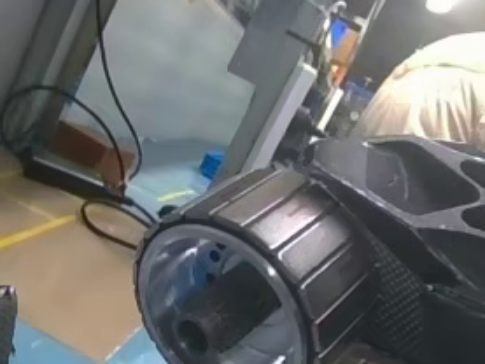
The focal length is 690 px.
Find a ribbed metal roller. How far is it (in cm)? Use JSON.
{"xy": [261, 326], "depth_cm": 10.7}
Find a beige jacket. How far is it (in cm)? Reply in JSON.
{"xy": [452, 90], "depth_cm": 132.5}
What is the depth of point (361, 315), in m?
0.108
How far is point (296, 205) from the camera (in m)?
0.106
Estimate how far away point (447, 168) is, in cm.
11.8
